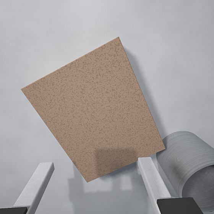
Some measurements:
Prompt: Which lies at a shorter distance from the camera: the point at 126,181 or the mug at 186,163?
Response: Pretty sure it's the mug at 186,163.

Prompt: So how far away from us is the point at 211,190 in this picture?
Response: Somewhere near 212 mm.

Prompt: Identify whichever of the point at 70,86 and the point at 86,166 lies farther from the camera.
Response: The point at 86,166 sits farther back.

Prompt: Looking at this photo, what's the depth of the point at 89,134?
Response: Maybe 205 mm.

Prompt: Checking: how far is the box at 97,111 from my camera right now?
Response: Close to 194 mm.

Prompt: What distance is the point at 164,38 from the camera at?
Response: Roughly 195 mm.

